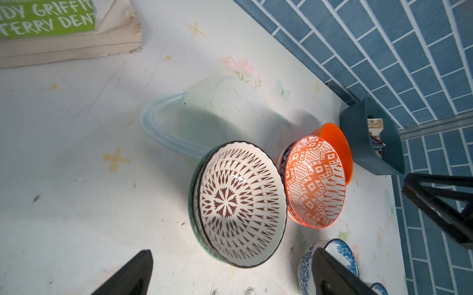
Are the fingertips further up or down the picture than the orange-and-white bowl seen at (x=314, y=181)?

down

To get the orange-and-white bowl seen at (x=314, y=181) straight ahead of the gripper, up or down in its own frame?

down

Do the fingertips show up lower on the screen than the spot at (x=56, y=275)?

no

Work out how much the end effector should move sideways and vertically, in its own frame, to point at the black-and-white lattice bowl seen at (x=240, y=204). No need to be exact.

right: 1 cm; down: 6 cm

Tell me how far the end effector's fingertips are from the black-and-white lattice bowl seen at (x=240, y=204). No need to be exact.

12 cm

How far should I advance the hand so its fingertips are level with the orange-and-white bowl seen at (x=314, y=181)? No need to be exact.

16 cm

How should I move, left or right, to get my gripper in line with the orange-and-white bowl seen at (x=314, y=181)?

right

